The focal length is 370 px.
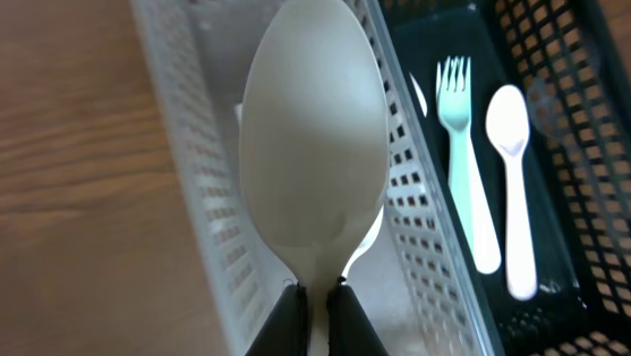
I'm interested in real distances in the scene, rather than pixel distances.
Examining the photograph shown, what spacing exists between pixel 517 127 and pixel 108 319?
13.24 inches

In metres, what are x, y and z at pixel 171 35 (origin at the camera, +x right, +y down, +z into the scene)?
(-0.087, -0.086, 0.219)

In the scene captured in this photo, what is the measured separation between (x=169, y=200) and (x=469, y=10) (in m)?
0.276

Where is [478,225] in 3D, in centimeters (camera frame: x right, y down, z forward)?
(12.3, 3.5, 27.7)

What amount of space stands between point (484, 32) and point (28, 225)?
37.7 cm

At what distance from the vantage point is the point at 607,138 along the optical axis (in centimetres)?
22.8

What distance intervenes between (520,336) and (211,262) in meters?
0.239

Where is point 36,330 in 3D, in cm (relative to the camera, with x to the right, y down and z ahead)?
(-20.0, 10.9, 26.1)

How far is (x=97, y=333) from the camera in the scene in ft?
0.865

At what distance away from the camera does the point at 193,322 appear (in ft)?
0.880

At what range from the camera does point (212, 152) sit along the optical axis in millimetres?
248

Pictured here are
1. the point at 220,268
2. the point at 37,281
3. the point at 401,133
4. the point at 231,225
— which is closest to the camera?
the point at 220,268

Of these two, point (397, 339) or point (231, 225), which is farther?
point (397, 339)

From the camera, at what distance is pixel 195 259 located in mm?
272

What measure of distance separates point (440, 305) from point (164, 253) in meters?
0.194

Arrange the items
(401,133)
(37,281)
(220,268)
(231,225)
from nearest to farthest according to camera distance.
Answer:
(220,268) → (401,133) → (231,225) → (37,281)

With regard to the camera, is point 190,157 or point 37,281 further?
point 37,281

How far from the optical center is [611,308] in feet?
0.862

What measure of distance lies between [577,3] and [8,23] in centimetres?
39.5

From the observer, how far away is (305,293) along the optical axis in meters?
0.089

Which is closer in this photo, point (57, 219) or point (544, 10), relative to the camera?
point (544, 10)

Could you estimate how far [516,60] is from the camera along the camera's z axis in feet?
0.907

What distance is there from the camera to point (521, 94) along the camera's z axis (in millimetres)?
282
